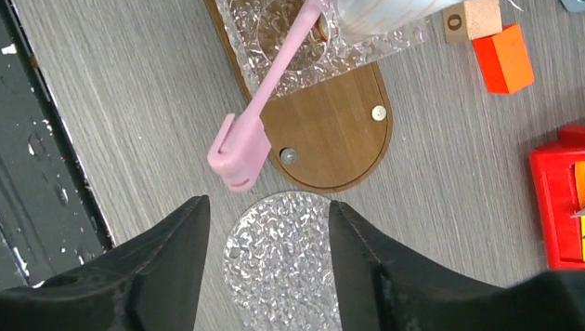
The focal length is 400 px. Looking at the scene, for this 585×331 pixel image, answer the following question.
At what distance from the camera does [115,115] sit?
28.8cm

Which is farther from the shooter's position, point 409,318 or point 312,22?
point 312,22

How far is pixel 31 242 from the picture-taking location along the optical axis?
29.0 cm

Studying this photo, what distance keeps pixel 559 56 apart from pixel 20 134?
0.449m

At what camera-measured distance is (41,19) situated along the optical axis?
26.5 cm

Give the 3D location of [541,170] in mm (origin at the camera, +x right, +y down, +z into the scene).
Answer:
(211, 4, 348)

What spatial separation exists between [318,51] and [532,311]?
18.3 cm

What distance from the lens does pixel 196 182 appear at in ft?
1.025

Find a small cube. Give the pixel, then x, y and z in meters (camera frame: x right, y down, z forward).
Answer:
(473, 19), at (0.136, -0.111, 0.308)

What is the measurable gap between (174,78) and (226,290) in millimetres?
178

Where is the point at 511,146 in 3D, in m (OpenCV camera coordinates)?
(0.199, -0.018, 0.374)

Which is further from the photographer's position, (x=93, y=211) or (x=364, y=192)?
(x=364, y=192)

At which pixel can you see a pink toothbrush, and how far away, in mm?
[241, 149], 160 mm

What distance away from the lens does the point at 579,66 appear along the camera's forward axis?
1.227 ft

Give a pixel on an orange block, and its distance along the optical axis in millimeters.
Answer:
(503, 58), 326 millimeters

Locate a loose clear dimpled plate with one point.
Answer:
(287, 295)

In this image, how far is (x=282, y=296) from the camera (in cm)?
34.9

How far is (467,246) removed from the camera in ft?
1.263

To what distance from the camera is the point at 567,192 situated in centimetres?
34.5

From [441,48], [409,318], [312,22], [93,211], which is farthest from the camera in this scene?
[441,48]

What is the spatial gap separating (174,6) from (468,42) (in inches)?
9.51

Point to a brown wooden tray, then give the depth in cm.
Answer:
(333, 137), 30.5 cm
